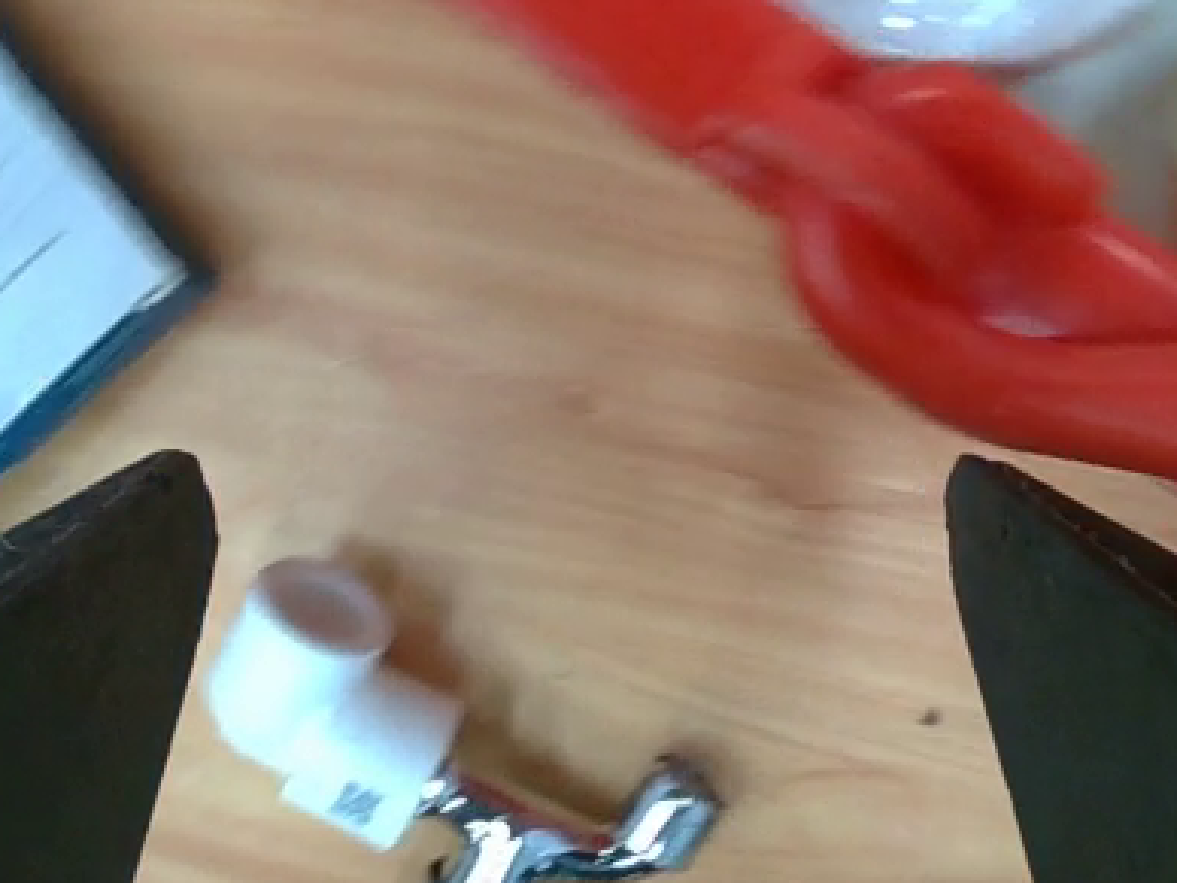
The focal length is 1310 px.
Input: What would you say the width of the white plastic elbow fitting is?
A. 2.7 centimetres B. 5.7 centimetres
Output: B
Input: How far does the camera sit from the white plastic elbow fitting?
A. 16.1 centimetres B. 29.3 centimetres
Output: B
